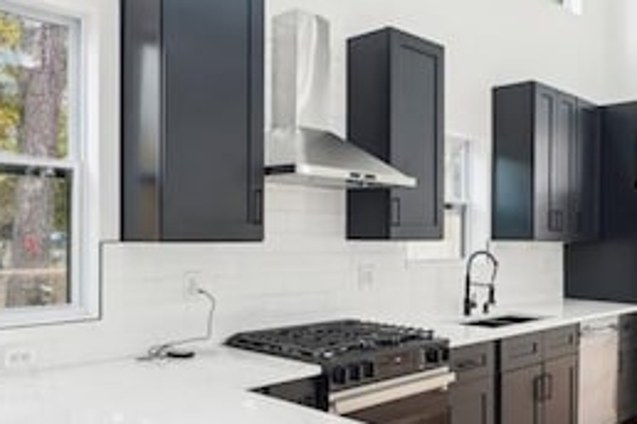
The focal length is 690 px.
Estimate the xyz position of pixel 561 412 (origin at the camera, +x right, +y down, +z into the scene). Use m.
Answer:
(1.53, 1.26, 4.13)

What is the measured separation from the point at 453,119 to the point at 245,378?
8.86 feet

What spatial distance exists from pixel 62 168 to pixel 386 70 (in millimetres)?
1732

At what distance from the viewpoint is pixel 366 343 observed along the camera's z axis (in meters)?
2.92

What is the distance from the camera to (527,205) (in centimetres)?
460

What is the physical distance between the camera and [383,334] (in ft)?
10.5

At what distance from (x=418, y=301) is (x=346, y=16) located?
177 centimetres

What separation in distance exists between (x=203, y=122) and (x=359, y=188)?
1.20m

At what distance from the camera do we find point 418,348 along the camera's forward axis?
9.80 ft

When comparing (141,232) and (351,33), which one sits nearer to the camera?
(141,232)

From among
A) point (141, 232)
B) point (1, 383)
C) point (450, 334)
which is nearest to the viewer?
point (1, 383)

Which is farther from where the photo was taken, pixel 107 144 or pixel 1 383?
pixel 107 144

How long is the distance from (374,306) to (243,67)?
5.56ft

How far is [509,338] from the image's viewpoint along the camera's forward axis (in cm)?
369

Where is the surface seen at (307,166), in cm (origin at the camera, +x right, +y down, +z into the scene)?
(-4, -19, 299)

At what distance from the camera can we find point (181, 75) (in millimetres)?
2722

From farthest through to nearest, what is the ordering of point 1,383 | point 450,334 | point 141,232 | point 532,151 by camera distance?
point 532,151
point 450,334
point 141,232
point 1,383

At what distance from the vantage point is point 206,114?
2.79 metres

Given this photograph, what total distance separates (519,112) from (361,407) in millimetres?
2763

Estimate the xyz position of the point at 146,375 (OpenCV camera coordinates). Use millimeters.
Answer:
(-604, 593, 2471)

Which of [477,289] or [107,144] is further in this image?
[477,289]

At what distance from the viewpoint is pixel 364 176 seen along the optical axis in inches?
126

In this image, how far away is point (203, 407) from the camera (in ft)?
6.52
